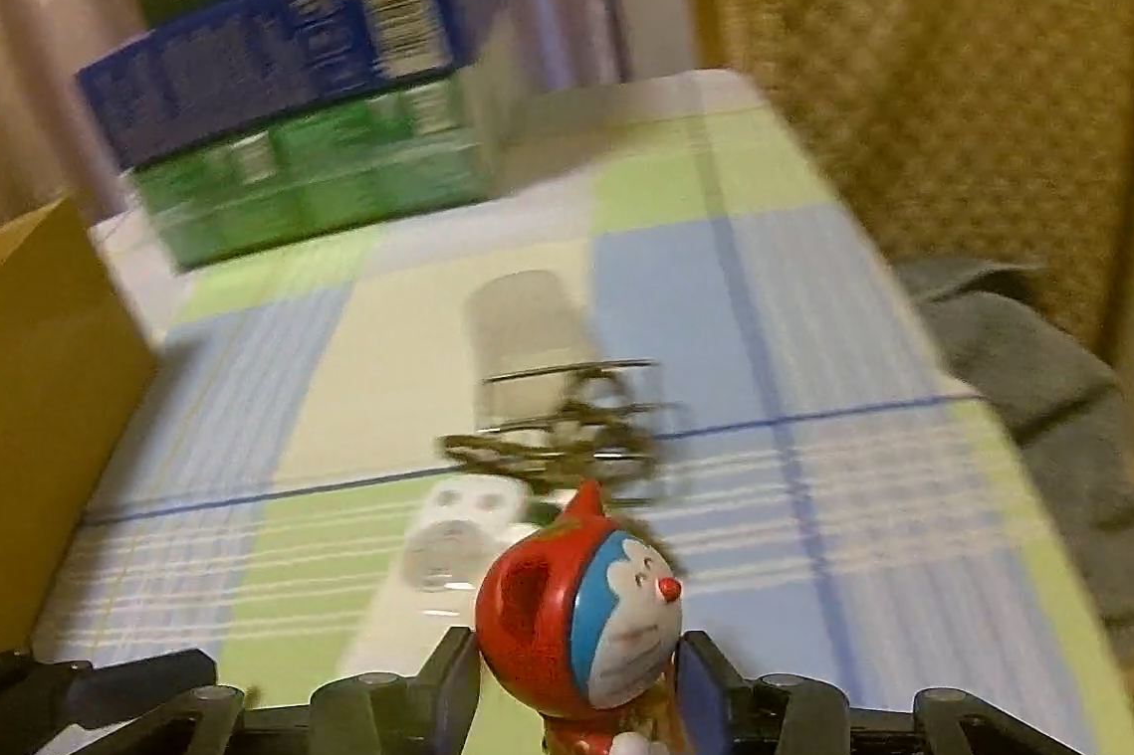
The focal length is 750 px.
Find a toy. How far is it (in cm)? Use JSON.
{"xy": [576, 614], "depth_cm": 12.4}
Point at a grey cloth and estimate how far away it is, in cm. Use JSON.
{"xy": [1052, 394], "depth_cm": 53.8}
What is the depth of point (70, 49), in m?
1.156
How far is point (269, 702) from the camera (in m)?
0.243
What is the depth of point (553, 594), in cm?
12.6
